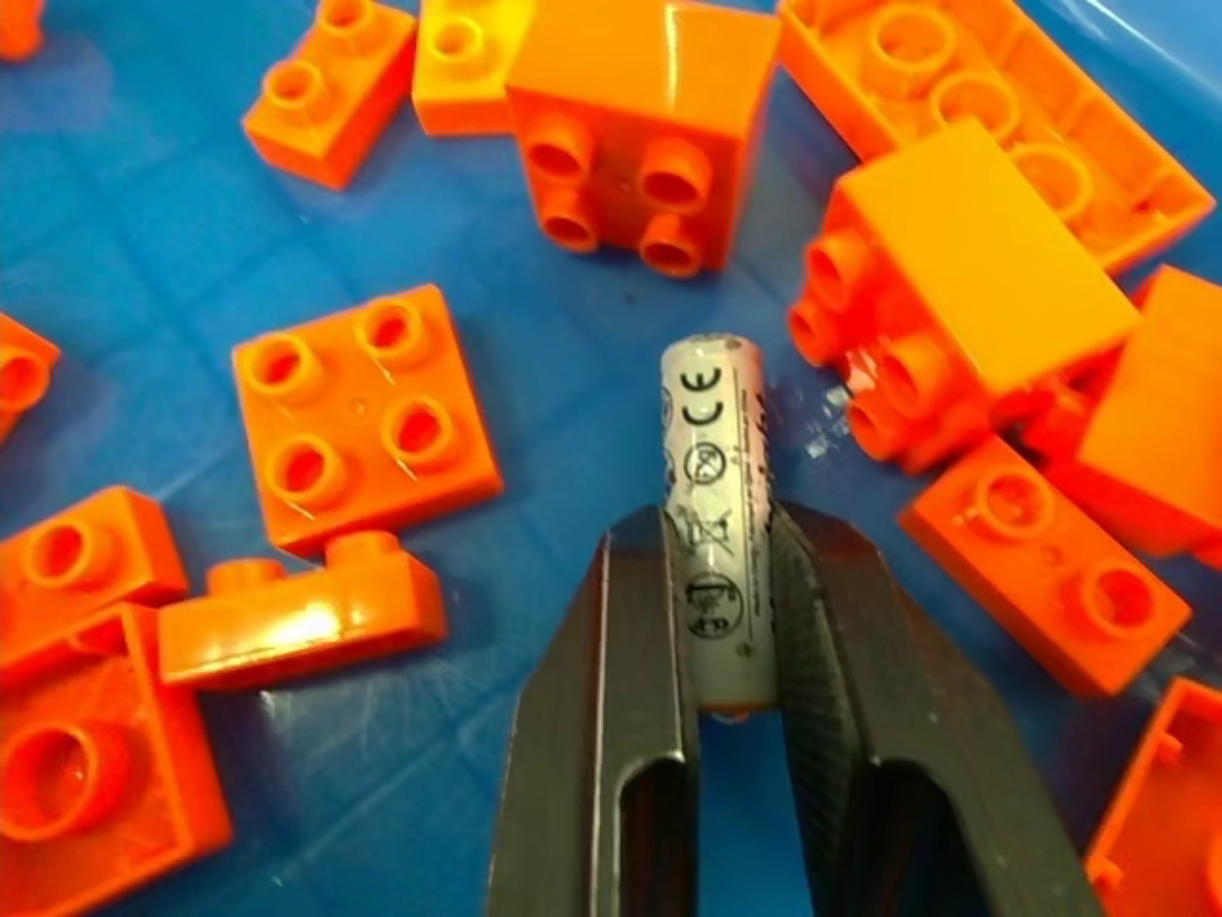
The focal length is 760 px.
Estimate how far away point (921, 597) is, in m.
0.102
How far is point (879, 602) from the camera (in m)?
0.072
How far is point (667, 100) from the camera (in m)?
0.092
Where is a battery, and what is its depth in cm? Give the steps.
Location: (715, 421)
Edge pixels: (711, 334), (729, 710)
Span in the image = √((729 − 711)² + (710 − 334)²) = 376 px
Physical span ≈ 4.7 cm
Depth = focal length × physical span / span in the image = 760 × 4.7 / 376 = 9.5 cm
